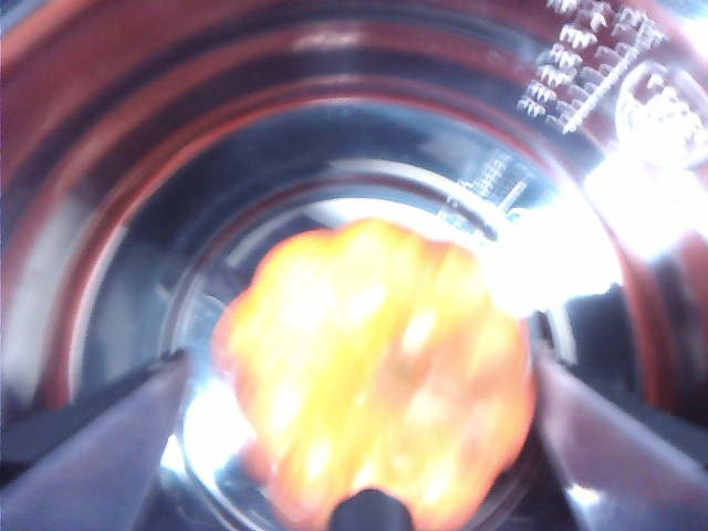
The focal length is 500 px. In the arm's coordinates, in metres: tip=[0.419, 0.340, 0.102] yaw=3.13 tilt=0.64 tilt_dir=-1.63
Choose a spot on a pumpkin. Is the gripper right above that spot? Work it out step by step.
Pumpkin: at (377, 371)
Spot straight below the gripper: (362, 360)
Error right in the picture ≈ 0.001 m
Error up in the picture ≈ -0.004 m
Picture right, in the arm's axes = (cos(yaw), sin(yaw)) = (cos(3.13), sin(3.13)) = (-1.000, 0.012)
Picture up, in the arm's axes = (-sin(yaw), cos(yaw)) = (-0.012, -1.000)
Move = error right × picture right + error up × picture up = 0.001 × (-1.000, 0.012) + (-0.004) × (-0.012, -1.000) = (-0.001, 0.004) m
Goal = tip + move = (0.419, 0.340) + (-0.001, 0.004) = (0.418, 0.344) m
Distance to move = √((-0.001)² + 0.004²) = 0.004 m
Lined up (within 0.02 m)? 0.004 < 0.02, so yes
